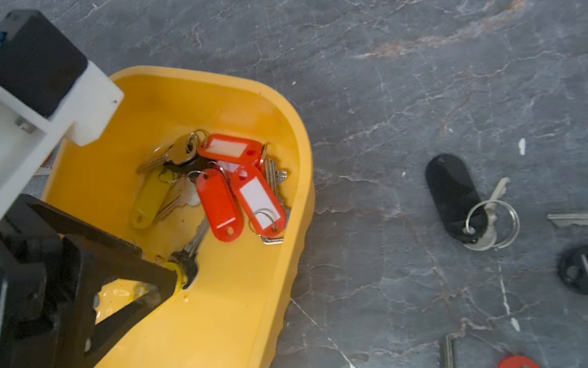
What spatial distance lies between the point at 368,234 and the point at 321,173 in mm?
49

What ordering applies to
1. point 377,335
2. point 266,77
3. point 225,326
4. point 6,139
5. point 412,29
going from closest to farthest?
point 6,139
point 377,335
point 225,326
point 412,29
point 266,77

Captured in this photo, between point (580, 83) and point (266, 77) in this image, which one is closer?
point (580, 83)

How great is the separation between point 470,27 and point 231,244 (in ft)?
0.652

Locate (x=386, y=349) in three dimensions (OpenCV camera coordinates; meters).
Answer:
(0.052, 0.088, 0.196)

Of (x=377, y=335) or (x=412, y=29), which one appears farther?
(x=412, y=29)

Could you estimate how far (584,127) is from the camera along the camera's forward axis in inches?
7.90

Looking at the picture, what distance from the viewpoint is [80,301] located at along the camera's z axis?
0.460 ft

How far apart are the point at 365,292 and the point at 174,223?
141 mm

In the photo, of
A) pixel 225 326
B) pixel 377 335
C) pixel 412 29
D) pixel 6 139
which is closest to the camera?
pixel 6 139

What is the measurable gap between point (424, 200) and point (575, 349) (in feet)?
0.319

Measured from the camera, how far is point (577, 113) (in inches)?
8.00

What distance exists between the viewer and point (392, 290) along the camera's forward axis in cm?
20.3

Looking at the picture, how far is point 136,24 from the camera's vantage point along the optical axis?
31.5cm

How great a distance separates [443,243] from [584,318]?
0.229 feet

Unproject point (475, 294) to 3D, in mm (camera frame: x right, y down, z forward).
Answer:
(97, 56, 192)

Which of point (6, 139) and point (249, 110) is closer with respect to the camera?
point (6, 139)

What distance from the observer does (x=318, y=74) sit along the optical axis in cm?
25.2

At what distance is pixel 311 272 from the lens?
0.714 ft

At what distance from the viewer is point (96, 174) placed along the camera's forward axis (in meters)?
0.233

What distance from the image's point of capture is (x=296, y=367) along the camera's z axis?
0.205 metres

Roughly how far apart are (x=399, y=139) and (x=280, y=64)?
102 mm

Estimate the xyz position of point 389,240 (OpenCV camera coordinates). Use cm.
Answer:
(5.6, 3.2, 21.1)
